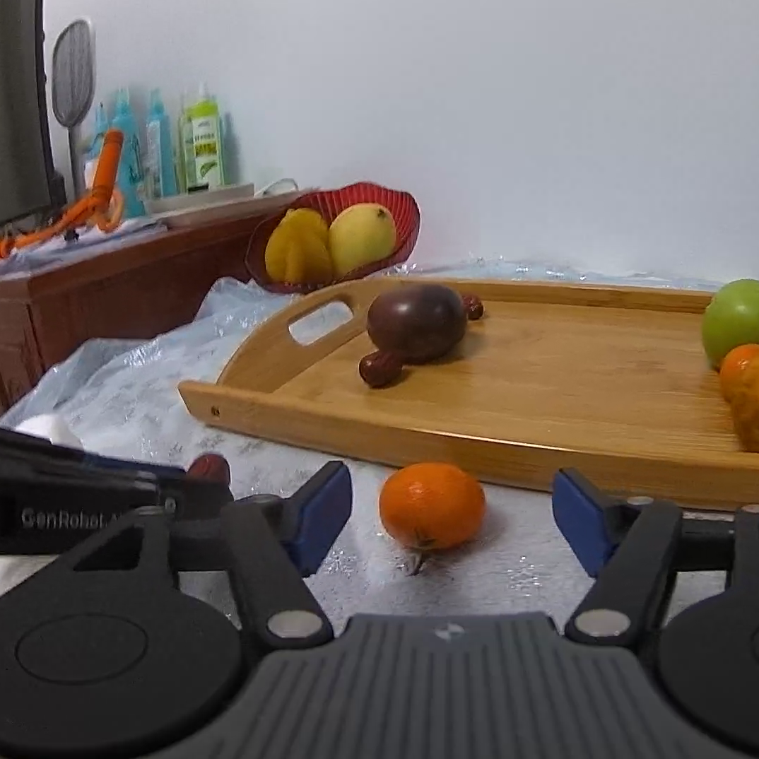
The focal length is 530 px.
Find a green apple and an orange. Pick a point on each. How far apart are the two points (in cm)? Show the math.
Green apple: at (745, 312), depth ≈ 26.6 cm
Orange: at (431, 506), depth ≈ 18.3 cm
Offset across the image ≈ 19.0 cm
Depth offset = 26.6 - 18.3 = 8.3 cm
Straight-line distance = √(offset across the image² + depth offset²) = √(19.0² + 8.3²) = 20.7 cm
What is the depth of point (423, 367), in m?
0.338
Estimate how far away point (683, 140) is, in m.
0.631
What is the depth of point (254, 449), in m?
0.271
